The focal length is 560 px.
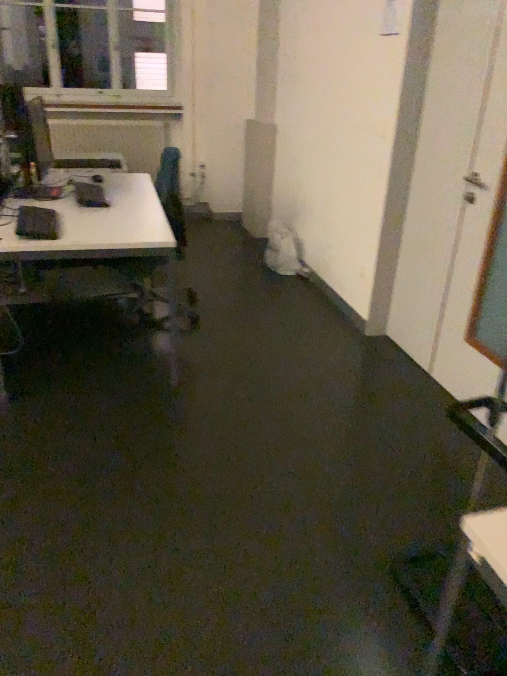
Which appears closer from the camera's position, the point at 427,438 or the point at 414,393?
the point at 427,438

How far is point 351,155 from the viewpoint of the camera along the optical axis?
3.32 meters

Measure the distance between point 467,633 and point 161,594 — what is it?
0.87m

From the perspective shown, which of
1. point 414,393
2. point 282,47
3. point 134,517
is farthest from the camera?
point 282,47

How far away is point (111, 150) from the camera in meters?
4.69

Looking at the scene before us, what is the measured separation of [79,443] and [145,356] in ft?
2.53

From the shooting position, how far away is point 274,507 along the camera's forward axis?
1984 millimetres

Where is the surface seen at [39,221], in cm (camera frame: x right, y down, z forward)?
(-95, -49, 251)

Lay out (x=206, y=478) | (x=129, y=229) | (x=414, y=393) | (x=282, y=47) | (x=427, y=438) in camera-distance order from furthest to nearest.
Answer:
(x=282, y=47) > (x=414, y=393) > (x=129, y=229) > (x=427, y=438) > (x=206, y=478)

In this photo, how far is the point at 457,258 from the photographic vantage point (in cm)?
258

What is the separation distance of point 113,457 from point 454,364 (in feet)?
5.25

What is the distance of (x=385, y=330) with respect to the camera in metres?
3.26

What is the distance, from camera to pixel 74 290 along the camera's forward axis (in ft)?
12.1

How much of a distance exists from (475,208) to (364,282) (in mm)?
961

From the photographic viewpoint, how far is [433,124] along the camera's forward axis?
105 inches

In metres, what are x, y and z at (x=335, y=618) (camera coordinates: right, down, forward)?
(0.24, 0.82, 1.60)

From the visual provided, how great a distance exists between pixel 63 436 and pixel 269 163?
10.6 feet

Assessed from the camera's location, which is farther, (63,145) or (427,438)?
(63,145)

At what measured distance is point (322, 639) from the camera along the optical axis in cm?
154

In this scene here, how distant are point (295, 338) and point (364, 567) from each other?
1.64 metres

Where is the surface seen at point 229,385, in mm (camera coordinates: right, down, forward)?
(-110, 267, 2725)

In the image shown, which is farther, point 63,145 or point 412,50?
point 63,145

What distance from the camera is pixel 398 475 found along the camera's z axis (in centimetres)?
217
